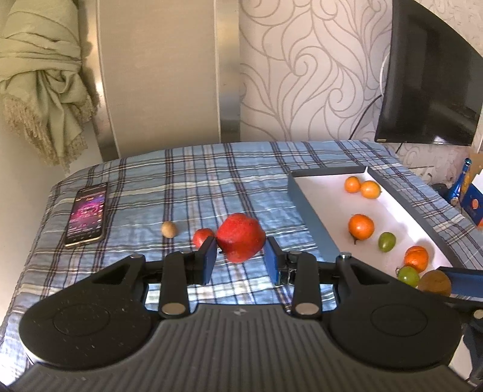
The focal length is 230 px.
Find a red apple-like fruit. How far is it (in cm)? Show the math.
Position in the image: (240, 237)
Opposite edges: (227, 217), (252, 256)
Size in pixels = sqrt((252 - 227)**2 + (256 - 217)**2) = 46 px
Physical size ~ 3.1 cm
Depth = focal length * physical size / size in pixels = 230 * 3.1 / 46 = 15.5 cm
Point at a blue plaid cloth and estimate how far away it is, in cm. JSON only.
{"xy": [192, 187], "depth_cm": 40.3}
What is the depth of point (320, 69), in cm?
56.4
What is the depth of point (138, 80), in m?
0.457
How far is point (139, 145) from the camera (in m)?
0.552
